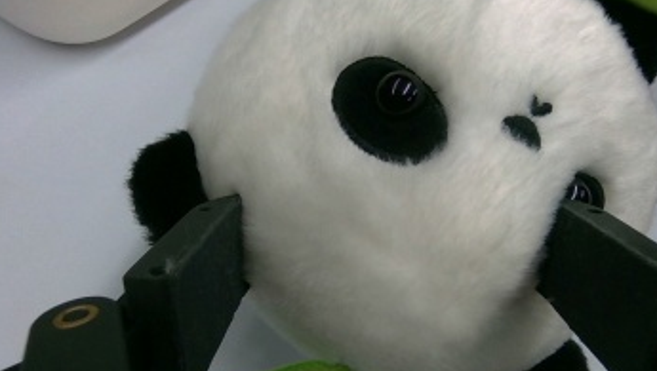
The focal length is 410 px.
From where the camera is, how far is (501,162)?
0.260 feet

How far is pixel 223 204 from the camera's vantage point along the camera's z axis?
3.42 inches

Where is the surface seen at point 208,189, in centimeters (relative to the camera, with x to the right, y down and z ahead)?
(-2.8, 0.1, 9.9)

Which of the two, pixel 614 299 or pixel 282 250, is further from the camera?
pixel 282 250

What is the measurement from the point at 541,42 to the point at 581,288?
4.7 cm

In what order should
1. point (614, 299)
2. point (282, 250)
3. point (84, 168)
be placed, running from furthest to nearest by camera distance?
point (84, 168) > point (282, 250) > point (614, 299)

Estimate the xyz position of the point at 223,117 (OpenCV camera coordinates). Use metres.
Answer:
(-0.022, -0.014, 0.089)

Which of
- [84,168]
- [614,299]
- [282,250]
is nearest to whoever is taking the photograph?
[614,299]

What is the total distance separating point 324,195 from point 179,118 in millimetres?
143

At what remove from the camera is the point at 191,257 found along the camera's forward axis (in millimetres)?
69

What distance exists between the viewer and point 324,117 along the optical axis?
0.265 feet

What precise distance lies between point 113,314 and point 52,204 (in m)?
0.141

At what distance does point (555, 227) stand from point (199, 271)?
6.8 cm

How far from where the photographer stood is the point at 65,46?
0.215 meters

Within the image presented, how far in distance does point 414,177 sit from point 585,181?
0.121 feet

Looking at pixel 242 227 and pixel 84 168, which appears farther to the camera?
pixel 84 168

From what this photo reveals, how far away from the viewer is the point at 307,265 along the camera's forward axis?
8.8 cm

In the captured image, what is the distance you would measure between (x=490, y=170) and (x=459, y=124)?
11mm

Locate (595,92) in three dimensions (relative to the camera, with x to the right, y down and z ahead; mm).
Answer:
(51, -18, 76)

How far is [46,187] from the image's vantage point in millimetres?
179

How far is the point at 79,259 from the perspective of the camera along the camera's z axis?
0.548 ft

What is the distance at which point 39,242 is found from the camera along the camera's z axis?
6.64 inches
